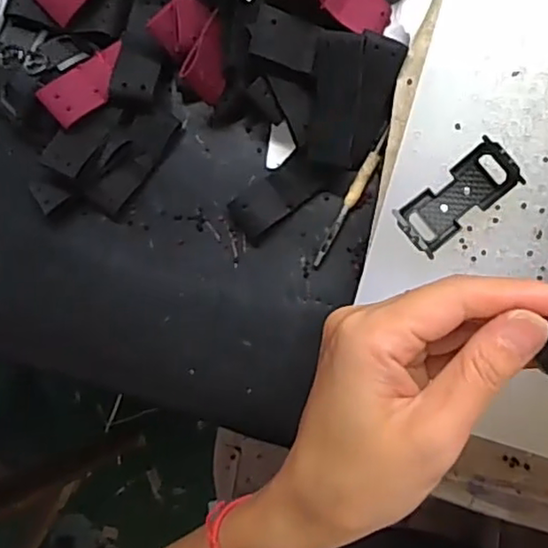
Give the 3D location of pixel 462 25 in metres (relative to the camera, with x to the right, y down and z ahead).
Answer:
(0.091, -0.120, 0.300)

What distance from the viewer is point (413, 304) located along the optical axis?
215mm

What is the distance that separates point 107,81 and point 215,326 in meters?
0.150

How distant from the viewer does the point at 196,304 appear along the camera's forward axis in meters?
0.365

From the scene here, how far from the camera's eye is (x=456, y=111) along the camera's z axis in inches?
11.84

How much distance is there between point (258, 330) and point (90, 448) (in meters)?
0.829

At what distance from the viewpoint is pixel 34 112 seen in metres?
0.364

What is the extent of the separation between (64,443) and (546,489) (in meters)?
0.907

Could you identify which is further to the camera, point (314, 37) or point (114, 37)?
point (114, 37)

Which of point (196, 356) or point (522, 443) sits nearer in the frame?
point (522, 443)

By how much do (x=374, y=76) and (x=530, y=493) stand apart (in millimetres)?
227

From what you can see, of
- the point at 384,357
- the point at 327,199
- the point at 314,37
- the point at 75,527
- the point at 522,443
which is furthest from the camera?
the point at 75,527

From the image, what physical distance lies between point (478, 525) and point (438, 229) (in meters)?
0.216

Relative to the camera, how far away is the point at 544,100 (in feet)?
0.967

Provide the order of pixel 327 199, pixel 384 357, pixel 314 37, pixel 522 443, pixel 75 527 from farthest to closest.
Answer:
pixel 75 527 > pixel 327 199 > pixel 314 37 > pixel 522 443 > pixel 384 357

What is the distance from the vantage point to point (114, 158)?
1.201 ft

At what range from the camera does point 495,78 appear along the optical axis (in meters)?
0.298

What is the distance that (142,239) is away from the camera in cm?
37.1

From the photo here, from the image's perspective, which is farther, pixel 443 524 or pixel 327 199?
pixel 443 524

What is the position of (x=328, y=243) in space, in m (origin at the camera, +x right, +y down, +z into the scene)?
(0.031, -0.017, 0.354)

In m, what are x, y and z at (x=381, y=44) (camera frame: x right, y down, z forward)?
(0.055, -0.117, 0.320)

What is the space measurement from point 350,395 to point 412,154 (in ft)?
0.462

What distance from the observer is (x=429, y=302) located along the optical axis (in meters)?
0.214
